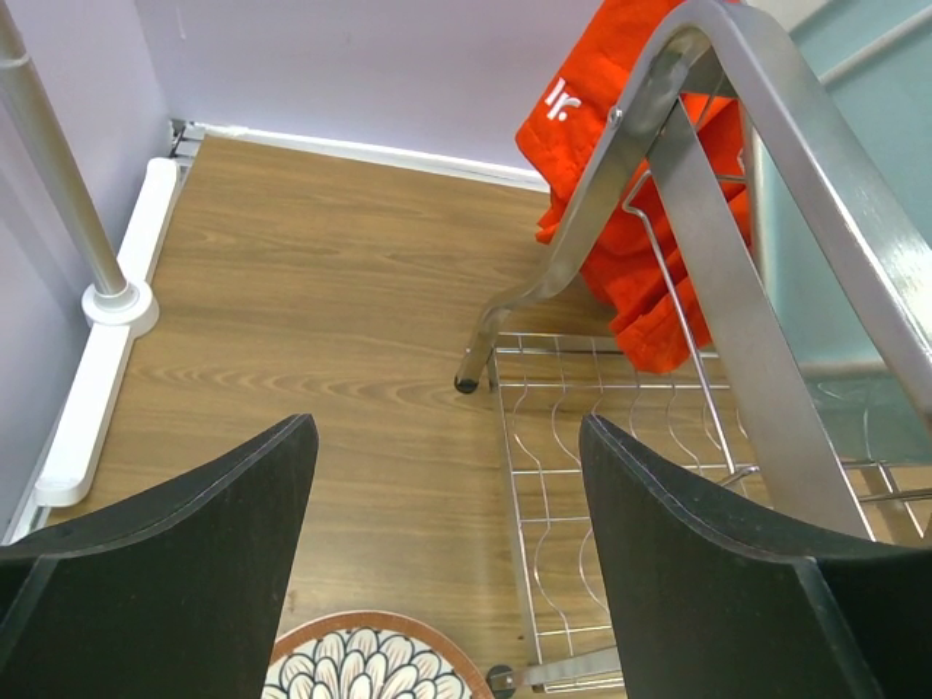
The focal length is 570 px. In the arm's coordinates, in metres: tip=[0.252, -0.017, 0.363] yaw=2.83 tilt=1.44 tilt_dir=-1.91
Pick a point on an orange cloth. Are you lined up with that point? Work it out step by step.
Orange cloth: pixel (558, 137)
Spot straight below the gripper: (373, 613)
Offset right in the image: about 0.118 m
Offset up in the image: about 0.362 m
Image right, in the arm's axes = (cos(yaw), sin(yaw)) = (cos(2.83), sin(2.83)) = (-0.952, 0.307)
Image up, in the arm's axes = (-sin(yaw), cos(yaw)) = (-0.307, -0.952)
Move = offset right * image right + offset up * image up = 0.118 * (-0.952, 0.307) + 0.362 * (-0.307, -0.952) = (-0.223, -0.308) m
Target = tip + move = (0.252, -0.017) + (-0.223, -0.308) = (0.029, -0.325) m
Distance to move = sqrt((-0.223)^2 + (-0.308)^2) = 0.380 m
Lined up (within 0.02 m)? 0.380 >= 0.02, so no
